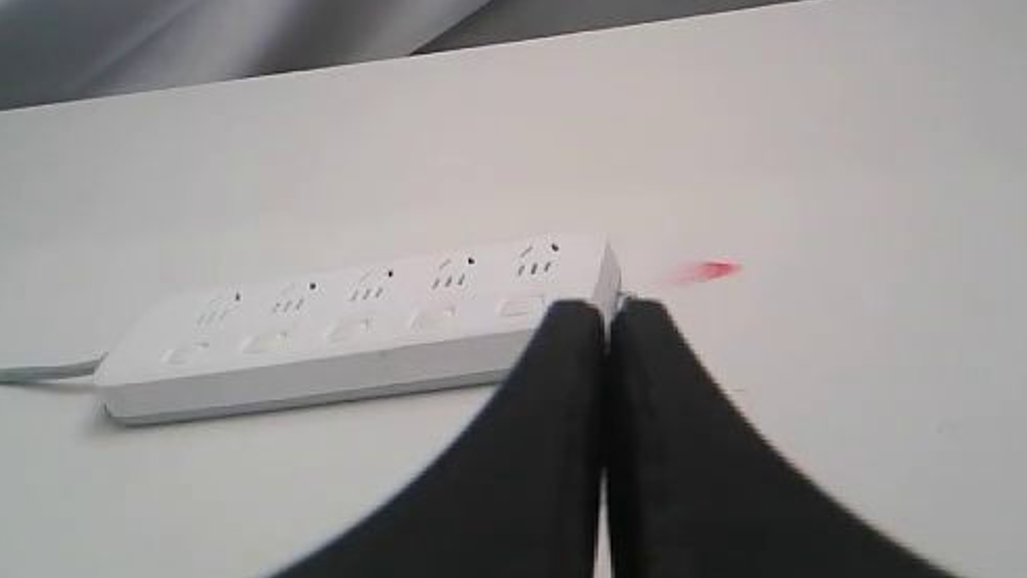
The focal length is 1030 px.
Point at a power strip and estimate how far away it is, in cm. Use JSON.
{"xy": [423, 323], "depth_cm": 44.1}
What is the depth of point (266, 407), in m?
0.460
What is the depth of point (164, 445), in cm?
46.3
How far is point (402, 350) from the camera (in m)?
0.432
